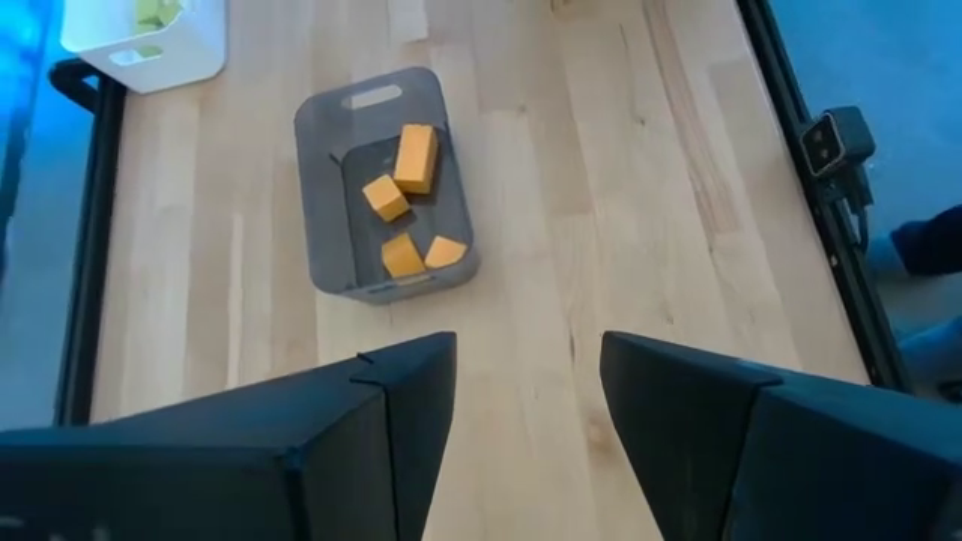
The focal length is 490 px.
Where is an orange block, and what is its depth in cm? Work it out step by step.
Location: (418, 137)
Edge pixels: (411, 193), (422, 124)
Size in pixels = √((422 - 411)² + (193 - 124)²) = 70 px
Actual size ≈ 7.0 cm
Distance from the camera = focal length × actual size / size in pixels = 490 × 7.0 / 70 = 49.0 cm
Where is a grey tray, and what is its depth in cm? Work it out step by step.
Location: (349, 136)
Edge pixels: (304, 206), (459, 172)
Size in pixels = √((459 - 304)² + (206 - 172)²) = 159 px
Actual size ≈ 15.8 cm
Distance from the camera = focal length × actual size / size in pixels = 490 × 15.8 / 159 = 48.7 cm
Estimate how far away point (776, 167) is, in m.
0.46
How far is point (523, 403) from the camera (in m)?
0.43
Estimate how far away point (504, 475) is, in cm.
41.0
